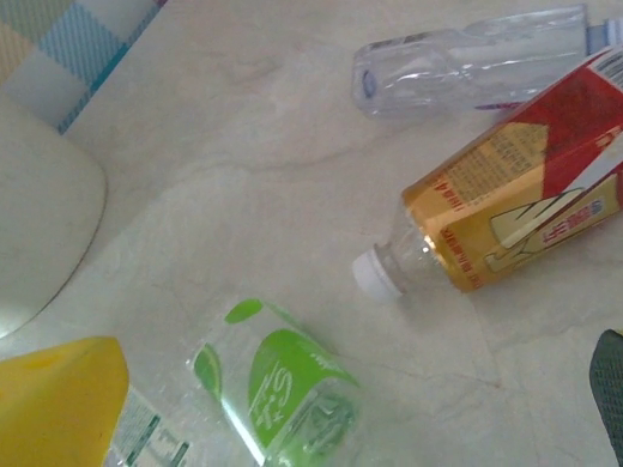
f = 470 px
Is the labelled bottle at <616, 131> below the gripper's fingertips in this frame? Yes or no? No
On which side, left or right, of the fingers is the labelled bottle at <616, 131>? Right
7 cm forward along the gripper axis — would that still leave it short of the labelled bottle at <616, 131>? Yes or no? Yes
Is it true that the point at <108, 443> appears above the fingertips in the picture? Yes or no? No
